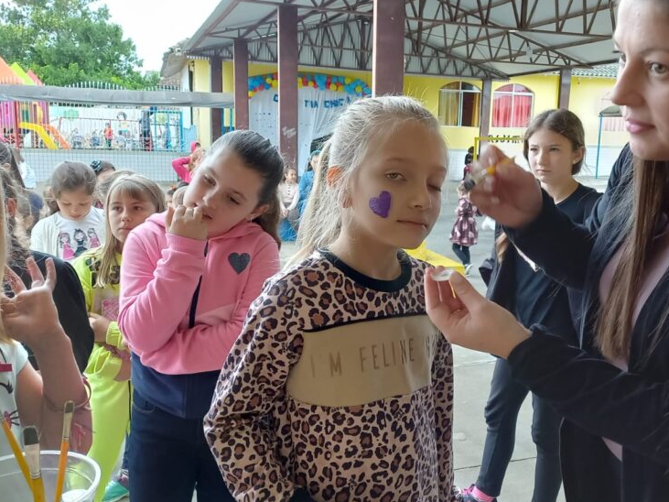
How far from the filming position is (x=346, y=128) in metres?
1.33

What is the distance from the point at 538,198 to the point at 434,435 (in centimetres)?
60

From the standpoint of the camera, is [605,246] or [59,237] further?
[59,237]

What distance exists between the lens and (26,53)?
30.2 m

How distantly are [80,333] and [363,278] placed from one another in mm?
931

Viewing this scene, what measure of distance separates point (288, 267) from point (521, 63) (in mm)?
14592

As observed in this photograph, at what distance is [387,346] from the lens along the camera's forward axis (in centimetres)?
121

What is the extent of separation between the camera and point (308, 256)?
50.5 inches

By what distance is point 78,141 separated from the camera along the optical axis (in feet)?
49.2

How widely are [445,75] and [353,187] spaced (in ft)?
54.8

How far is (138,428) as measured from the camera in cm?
173

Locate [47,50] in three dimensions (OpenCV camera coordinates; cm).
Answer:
(-1435, -1003, 2988)

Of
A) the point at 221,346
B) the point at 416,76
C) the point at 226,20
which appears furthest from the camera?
the point at 416,76

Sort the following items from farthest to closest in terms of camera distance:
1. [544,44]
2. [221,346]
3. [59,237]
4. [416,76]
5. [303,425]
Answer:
[416,76] > [544,44] > [59,237] > [221,346] > [303,425]

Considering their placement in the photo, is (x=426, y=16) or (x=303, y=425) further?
(x=426, y=16)

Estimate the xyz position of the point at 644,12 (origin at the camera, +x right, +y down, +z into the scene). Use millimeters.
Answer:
(476, -366, 846)

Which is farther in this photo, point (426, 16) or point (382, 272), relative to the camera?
point (426, 16)

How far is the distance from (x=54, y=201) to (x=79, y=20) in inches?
1259

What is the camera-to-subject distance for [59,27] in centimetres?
3075

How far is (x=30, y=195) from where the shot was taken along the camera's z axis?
348 centimetres

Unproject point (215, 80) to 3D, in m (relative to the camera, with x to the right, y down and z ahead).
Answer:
(-3.16, -4.57, 15.60)

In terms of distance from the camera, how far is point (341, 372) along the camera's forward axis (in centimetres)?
117

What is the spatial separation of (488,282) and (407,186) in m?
1.73
